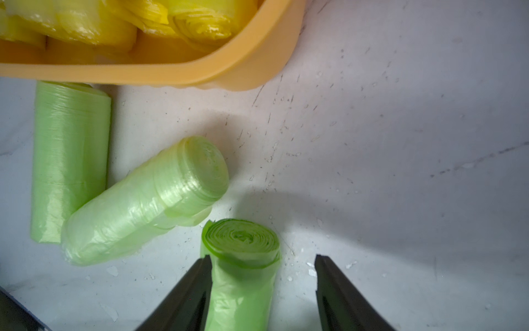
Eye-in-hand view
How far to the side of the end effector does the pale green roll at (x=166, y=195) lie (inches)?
left: 2.4
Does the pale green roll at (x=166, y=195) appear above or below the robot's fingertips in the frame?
above
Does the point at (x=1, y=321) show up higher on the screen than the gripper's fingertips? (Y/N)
N
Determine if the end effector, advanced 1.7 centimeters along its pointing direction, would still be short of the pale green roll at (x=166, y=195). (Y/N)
Y
